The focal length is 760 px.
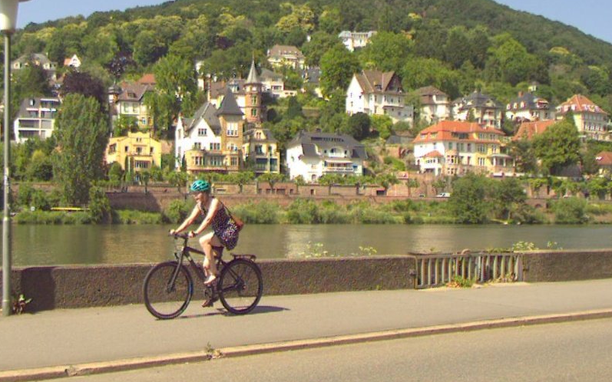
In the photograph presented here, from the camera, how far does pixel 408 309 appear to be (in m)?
10.6

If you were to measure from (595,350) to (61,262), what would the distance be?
20.7ft

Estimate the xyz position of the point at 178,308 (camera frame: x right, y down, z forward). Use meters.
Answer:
(-1.65, 1.46, 9.60)

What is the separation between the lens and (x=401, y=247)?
46.4 feet

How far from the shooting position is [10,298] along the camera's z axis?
9.13m

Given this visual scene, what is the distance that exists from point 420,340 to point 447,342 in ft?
0.92

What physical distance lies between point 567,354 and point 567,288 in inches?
247

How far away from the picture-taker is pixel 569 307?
11.7 meters

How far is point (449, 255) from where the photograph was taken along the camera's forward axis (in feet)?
48.6

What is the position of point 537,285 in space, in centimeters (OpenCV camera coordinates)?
(403, 162, 1447)

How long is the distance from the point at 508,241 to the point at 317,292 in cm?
749

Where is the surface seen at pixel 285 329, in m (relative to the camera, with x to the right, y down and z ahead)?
(-0.27, 1.54, 8.85)

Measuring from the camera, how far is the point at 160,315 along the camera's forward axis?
923 centimetres

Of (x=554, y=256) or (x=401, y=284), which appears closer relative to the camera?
(x=401, y=284)

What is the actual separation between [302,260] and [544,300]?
368 cm

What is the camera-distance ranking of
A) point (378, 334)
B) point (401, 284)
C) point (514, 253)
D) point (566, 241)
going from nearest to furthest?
point (378, 334), point (401, 284), point (514, 253), point (566, 241)

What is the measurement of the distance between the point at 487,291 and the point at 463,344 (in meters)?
4.71

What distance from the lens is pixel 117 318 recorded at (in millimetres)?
8943

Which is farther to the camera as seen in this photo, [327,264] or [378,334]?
[327,264]

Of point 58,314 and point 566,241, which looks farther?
point 566,241

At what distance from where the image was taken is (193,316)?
30.6 ft

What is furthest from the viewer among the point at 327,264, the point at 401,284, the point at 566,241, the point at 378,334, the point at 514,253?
the point at 566,241

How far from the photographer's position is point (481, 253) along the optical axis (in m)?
15.5
